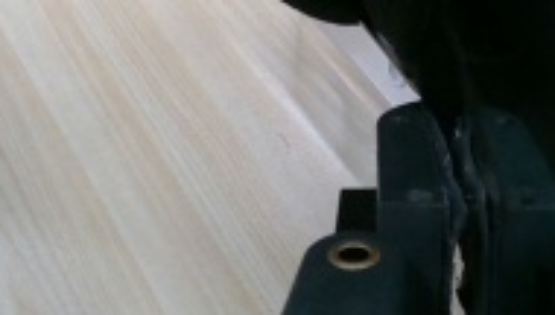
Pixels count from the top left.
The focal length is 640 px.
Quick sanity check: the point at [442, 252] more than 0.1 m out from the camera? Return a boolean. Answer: false
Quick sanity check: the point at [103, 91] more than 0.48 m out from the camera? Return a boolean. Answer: false
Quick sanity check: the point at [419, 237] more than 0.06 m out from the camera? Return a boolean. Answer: true
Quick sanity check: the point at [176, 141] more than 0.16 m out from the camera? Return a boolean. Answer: true
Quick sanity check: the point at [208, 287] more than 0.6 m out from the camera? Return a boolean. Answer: false
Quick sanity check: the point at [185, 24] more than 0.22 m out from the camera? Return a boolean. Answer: true
